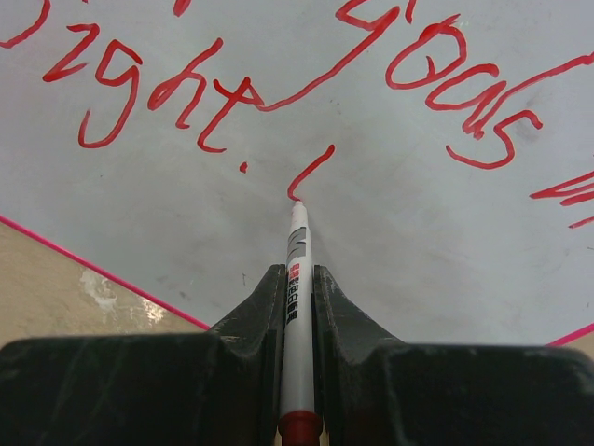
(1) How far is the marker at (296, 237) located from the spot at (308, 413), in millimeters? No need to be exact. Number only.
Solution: 88
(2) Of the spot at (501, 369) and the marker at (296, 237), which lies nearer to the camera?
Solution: spot at (501, 369)
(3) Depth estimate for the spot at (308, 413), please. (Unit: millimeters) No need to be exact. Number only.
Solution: 83
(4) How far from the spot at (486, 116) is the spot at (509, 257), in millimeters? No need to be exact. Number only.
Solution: 81
